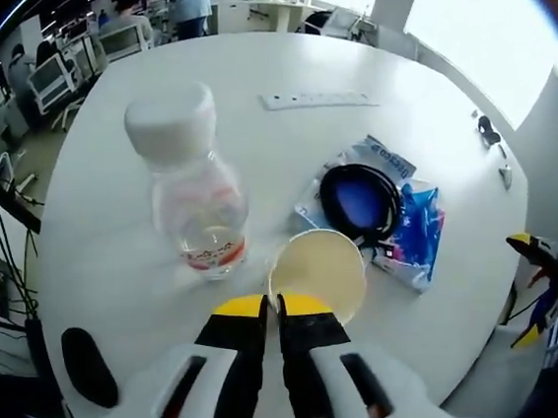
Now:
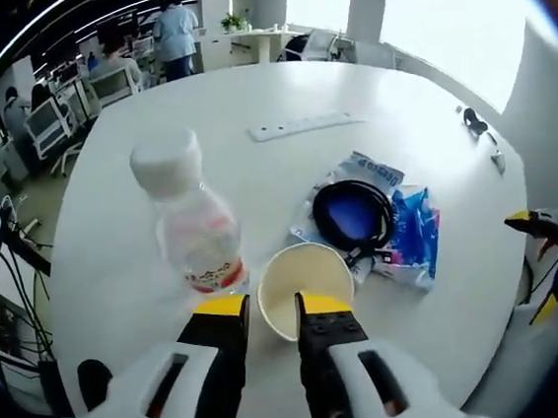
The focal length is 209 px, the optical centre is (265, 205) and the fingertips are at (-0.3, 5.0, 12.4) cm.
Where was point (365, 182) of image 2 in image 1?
[376, 169]
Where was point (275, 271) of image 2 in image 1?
[288, 256]
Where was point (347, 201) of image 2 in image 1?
[356, 186]
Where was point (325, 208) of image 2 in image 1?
[333, 190]
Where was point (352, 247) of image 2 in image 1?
[356, 235]
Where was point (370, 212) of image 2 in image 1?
[377, 201]
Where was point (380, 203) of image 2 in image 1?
[388, 193]
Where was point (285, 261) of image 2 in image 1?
[299, 247]
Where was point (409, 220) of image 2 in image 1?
[415, 216]
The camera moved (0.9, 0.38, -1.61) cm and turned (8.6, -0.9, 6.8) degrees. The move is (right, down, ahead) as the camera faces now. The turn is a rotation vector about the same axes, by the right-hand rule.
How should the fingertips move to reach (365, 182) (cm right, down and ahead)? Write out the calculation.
In image 1: (376, 169)
Lens distortion: too large to triangulate
Depth by eye ~ 27.4 cm
Right of the camera ~ 14.2 cm
Down from the camera ~ -3.2 cm
Offset = (right, down, depth) - fingertips = (14.2, -3.2, 27.4) - (-0.3, 5.0, 12.4) = (14.5, -8.2, 15.0) cm
Between the fingers? no
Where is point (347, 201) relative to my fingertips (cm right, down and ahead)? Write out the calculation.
In image 1: (356, 186)
Lens distortion: too large to triangulate
Depth by eye ~ 27.0 cm
Right of the camera ~ 11.1 cm
Down from the camera ~ -0.5 cm
Offset = (right, down, depth) - fingertips = (11.1, -0.5, 27.0) - (-0.3, 5.0, 12.4) = (11.4, -5.5, 14.6) cm
Between the fingers? no
